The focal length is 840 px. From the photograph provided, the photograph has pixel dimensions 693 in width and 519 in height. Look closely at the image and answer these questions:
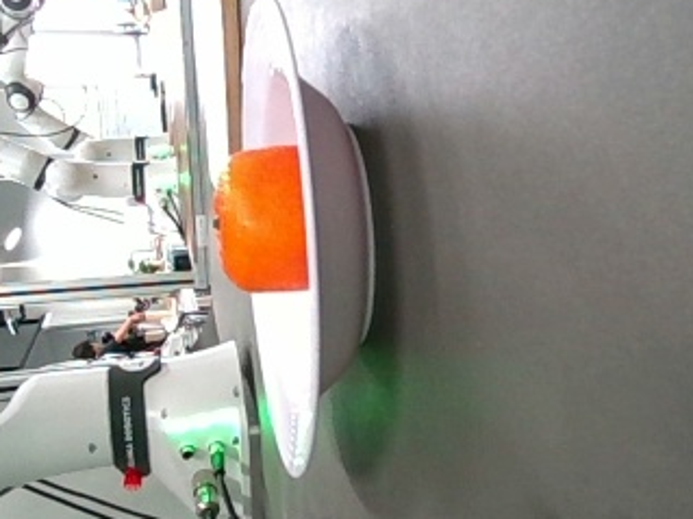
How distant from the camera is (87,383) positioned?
947 millimetres

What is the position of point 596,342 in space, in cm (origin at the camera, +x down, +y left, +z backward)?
(1.7, -5.2, -17.1)

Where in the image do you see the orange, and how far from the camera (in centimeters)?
(263,220), 35.2 centimeters

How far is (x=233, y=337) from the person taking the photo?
1133mm

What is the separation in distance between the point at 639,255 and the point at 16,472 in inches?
34.99

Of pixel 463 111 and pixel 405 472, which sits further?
pixel 405 472

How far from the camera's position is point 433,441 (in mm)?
289

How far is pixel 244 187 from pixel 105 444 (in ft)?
2.13

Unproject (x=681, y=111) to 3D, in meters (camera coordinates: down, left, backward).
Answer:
(-0.026, -0.057, -0.139)

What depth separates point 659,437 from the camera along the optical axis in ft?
0.49

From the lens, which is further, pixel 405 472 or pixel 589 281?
pixel 405 472

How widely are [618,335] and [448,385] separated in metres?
0.11

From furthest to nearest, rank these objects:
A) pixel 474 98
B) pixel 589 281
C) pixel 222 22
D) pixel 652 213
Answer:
1. pixel 222 22
2. pixel 474 98
3. pixel 589 281
4. pixel 652 213

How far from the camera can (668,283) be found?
0.14 meters

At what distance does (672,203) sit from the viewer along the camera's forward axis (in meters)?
0.14

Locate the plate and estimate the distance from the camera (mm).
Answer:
[337, 224], 316 mm

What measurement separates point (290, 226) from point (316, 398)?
2.94 inches

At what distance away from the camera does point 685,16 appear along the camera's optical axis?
136mm

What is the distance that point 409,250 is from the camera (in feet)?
0.99
